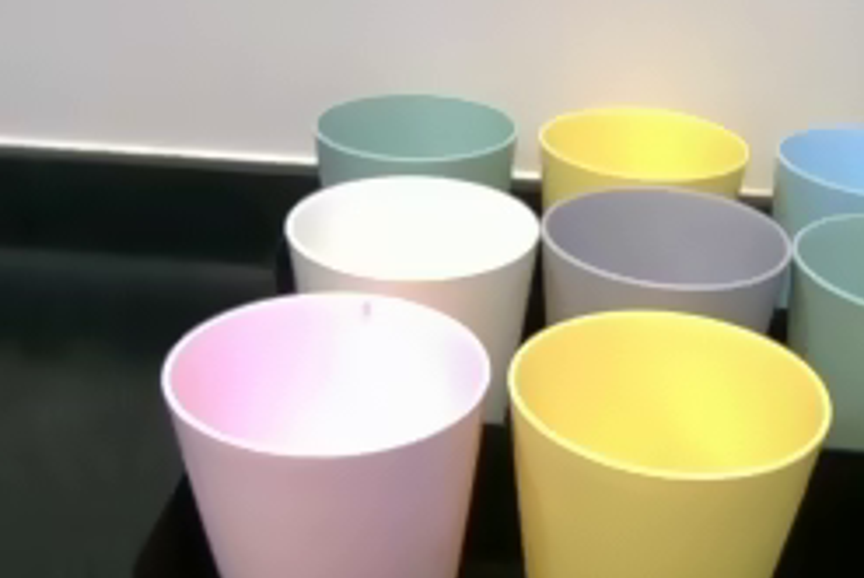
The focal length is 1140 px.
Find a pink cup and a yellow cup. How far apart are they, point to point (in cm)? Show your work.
Pink cup: pixel (320, 383), depth ≈ 29.2 cm
Yellow cup: pixel (669, 404), depth ≈ 30.1 cm
Gap across the image ≈ 9.1 cm
Depth gap = 30.1 − 29.2 = 0.9 cm
Straight-line distance = √(gap across the image² + depth gap²) = √(9.1² + 0.9²) = 9.1 cm
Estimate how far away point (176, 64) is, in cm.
48.5
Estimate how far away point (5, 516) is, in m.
0.363
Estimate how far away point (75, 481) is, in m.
0.381
